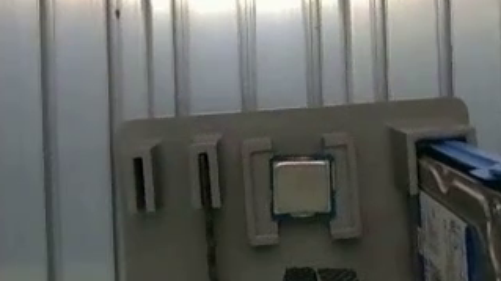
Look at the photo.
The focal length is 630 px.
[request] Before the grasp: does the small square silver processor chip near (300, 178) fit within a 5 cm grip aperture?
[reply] yes
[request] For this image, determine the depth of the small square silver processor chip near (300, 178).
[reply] About 353 mm from the camera.
